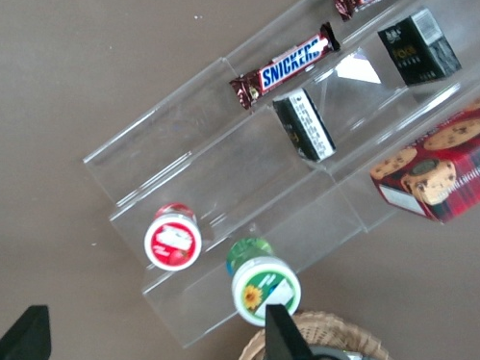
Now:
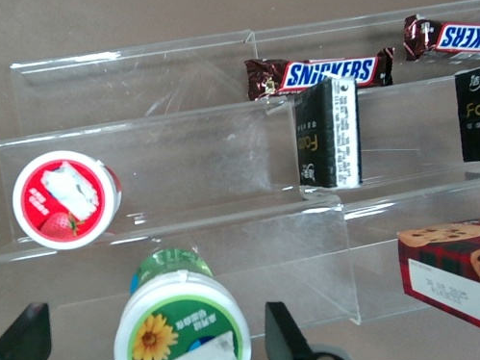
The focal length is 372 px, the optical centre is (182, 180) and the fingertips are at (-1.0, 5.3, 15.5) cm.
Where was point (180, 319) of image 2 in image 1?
[259, 283]
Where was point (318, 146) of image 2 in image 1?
[299, 139]
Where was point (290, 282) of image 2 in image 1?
[315, 227]
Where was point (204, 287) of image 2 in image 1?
[264, 264]
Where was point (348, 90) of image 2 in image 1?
[302, 98]
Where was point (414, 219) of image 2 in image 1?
[378, 154]
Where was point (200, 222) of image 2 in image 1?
[249, 218]
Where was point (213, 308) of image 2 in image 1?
[272, 272]
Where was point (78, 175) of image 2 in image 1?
[174, 229]
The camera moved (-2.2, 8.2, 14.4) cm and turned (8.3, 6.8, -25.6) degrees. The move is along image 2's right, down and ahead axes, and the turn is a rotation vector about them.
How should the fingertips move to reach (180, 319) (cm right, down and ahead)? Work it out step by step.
Same point in image 1: (259, 283)
Lens distortion: small
Without the rotation = (259, 283) rotated by (-8.3, -6.8, 25.6) degrees = (152, 356)
Disparity in y = 356 - 319 = 37 px
Pixels from centre = 356 - 180 = 176 px
Depth = (focal length * move down - pixels from centre * move ahead) / disparity = (372 * 8.2 - 176 * 14.4) / 37 = (3050.4 - 2534.4) / 37 = 516 / 37 = 13.9 cm
Right of the camera = (x - centre x) * depth / focal length = (180 - 182) * 13.9 / 372 = -0.1 cm
Down from the camera = (y - centre y) * depth / focal length = (319 - 180) * 13.9 / 372 = 5.2 cm
Offset = (right, down, depth) - fingertips = (-0.1, 5.2, 13.9) - (-1.0, 5.3, 15.5) = (0.9, -0.1, -1.6) cm
Between the fingers? yes
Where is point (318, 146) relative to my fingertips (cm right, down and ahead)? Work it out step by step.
Same point in image 1: (299, 139)
Lens distortion: small
Without the rotation = (299, 139) rotated by (-8.3, -6.8, 25.6) degrees = (248, 235)
Disparity in y = 235 - 146 = 89 px
Pixels from centre = 235 - 180 = 55 px
Depth = (focal length * move down - pixels from centre * move ahead) / disparity = (372 * 8.2 - 55 * 14.4) / 89 = (3050.4 - 792) / 89 = 2258.4 / 89 = 25.4 cm
Right of the camera = (x - centre x) * depth / focal length = (318 - 182) * 25.4 / 372 = 9.3 cm
Down from the camera = (y - centre y) * depth / focal length = (146 - 180) * 25.4 / 372 = -2.3 cm
Offset = (right, down, depth) - fingertips = (9.3, -2.3, 25.4) - (-1.0, 5.3, 15.5) = (10.3, -7.6, 9.9) cm
Between the fingers? no
